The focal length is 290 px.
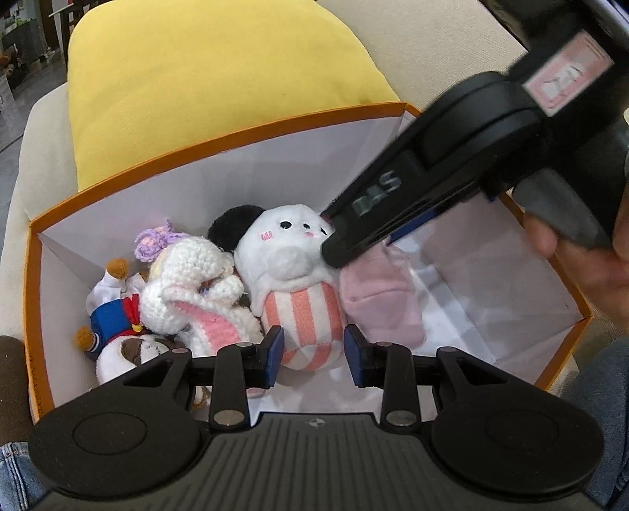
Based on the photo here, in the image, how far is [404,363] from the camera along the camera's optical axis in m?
0.089

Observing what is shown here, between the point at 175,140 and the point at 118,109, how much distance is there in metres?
0.073

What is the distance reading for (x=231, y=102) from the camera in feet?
0.695

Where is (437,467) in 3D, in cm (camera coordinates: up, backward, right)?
(-3.9, -4.2, 2.3)

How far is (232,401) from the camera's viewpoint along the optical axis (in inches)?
2.63

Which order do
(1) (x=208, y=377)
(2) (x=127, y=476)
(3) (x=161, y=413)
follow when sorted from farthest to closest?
(1) (x=208, y=377)
(3) (x=161, y=413)
(2) (x=127, y=476)

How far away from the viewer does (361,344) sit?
11.4 cm

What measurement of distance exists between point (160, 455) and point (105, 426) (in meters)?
0.018

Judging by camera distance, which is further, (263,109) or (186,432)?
(263,109)

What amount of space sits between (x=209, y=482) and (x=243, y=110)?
24.8cm

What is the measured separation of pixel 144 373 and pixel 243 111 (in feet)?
0.708

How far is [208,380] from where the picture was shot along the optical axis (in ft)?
0.292

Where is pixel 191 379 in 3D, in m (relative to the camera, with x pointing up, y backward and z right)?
(-0.039, -0.086, -0.042)

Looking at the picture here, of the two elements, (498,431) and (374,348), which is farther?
(374,348)

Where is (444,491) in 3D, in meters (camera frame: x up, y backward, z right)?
(-0.040, -0.036, 0.022)

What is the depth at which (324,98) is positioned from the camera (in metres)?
0.238

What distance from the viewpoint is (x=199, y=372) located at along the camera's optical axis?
0.287 ft

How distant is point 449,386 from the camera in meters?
0.073

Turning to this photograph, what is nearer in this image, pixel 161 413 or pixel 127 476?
pixel 127 476

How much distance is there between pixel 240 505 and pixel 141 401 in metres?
0.038

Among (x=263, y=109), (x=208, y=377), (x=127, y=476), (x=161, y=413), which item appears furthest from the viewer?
(x=263, y=109)

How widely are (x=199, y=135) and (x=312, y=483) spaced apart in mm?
239

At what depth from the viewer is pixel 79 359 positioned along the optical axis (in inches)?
4.51
